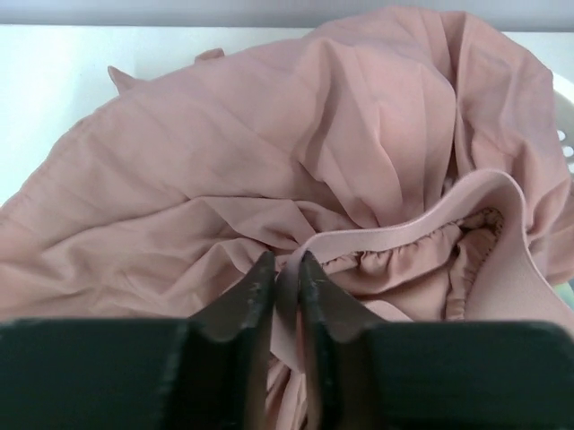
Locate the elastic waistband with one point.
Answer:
(421, 228)

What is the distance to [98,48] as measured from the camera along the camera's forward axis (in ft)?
1.039

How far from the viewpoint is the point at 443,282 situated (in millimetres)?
173

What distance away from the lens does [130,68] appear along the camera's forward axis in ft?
1.028

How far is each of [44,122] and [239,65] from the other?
232mm

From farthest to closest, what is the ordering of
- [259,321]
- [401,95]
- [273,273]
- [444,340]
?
[401,95] > [273,273] > [259,321] > [444,340]

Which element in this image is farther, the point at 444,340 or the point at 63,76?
the point at 63,76

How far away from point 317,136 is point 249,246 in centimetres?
6.6

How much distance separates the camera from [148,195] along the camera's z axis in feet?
0.583

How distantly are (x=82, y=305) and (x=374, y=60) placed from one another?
196mm

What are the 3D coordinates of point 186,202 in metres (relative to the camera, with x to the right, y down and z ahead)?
(-0.053, -0.007, 0.181)

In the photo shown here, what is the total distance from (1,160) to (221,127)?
25.5 centimetres

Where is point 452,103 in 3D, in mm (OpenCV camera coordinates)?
(83, -56, 175)

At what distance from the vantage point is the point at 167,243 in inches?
7.07

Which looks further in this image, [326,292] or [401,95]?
[401,95]

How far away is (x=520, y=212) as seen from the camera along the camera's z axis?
14.8 centimetres

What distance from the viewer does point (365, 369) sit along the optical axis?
0.032m

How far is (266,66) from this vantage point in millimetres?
178
